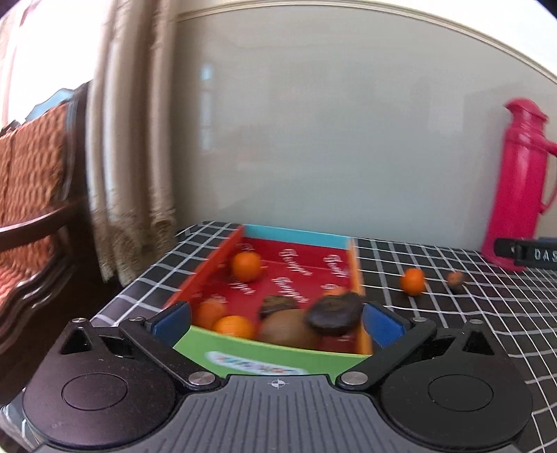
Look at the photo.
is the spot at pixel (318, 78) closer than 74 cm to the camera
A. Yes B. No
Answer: A. Yes
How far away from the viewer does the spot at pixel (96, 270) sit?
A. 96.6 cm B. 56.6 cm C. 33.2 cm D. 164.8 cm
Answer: B. 56.6 cm
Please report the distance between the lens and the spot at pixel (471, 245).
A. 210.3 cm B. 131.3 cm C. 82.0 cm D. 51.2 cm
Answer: D. 51.2 cm
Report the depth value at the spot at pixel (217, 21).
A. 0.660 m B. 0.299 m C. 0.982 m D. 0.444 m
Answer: D. 0.444 m
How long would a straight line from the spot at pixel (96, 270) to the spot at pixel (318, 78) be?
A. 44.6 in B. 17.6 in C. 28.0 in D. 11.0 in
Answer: C. 28.0 in
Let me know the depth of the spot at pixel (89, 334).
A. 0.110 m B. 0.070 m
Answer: B. 0.070 m
